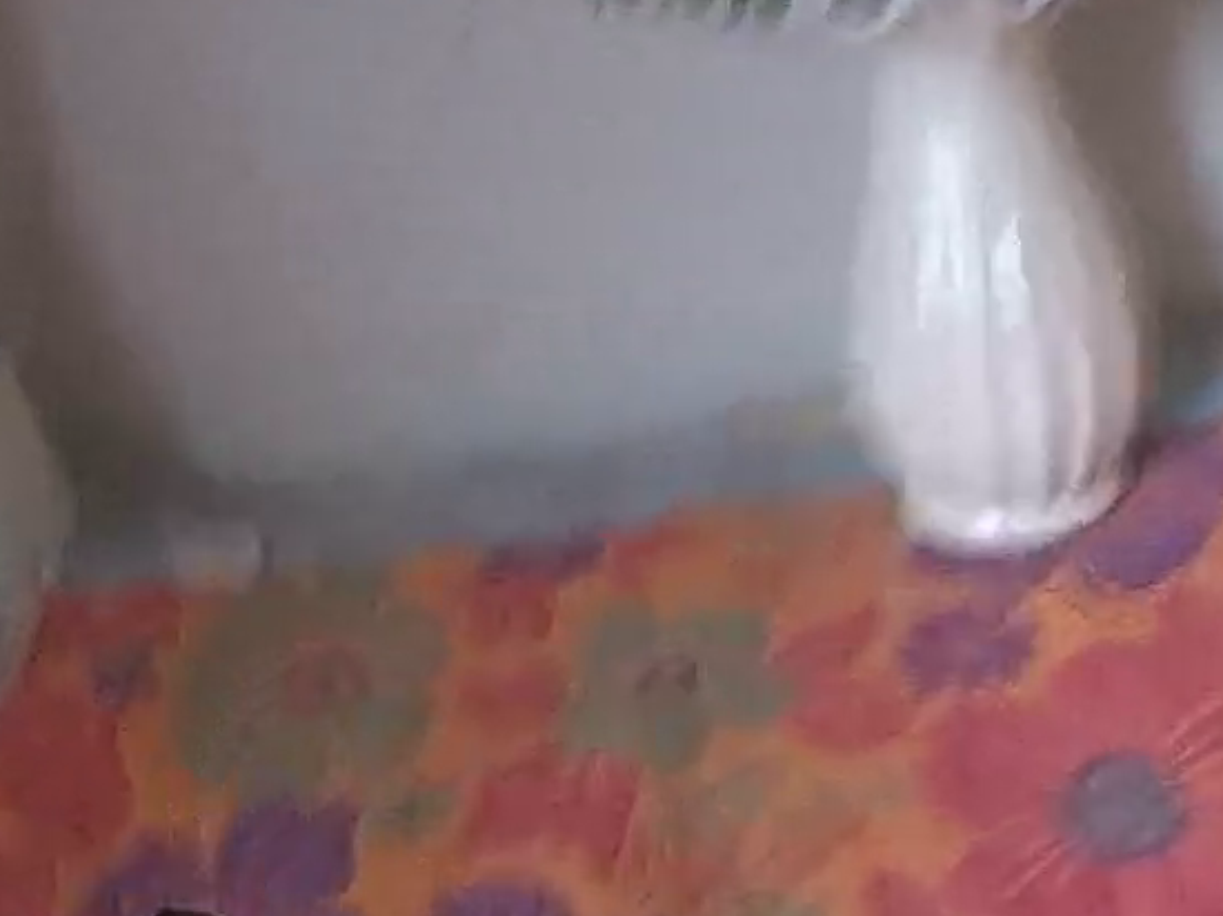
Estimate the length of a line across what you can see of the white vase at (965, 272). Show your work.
Actual span ~ 7.9 cm
Opposite edges: (857, 269), (1130, 279)
Apparent span = sqrt((1130 - 857)**2 + (279 - 269)**2) = 273 px
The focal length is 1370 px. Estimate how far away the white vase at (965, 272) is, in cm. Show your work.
Depth = focal length * actual span / apparent span = 1370 * 7.9 / 273 = 39.6 cm
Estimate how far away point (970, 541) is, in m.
0.42
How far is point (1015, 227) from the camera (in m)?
0.37
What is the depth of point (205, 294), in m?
0.48
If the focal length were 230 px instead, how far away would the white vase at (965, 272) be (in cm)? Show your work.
Depth = focal length * actual span / apparent span = 230 * 7.9 / 273 = 6.7 cm
